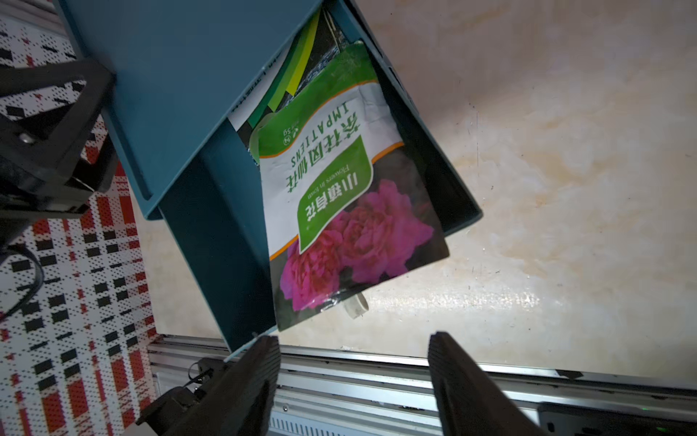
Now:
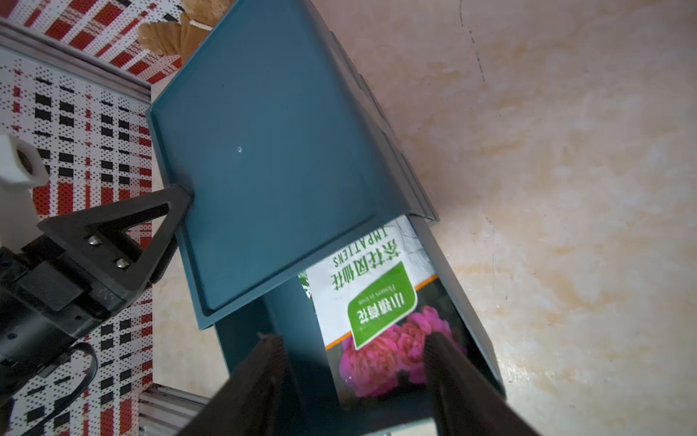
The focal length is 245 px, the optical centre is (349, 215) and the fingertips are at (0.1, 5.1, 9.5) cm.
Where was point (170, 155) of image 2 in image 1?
[83, 32]
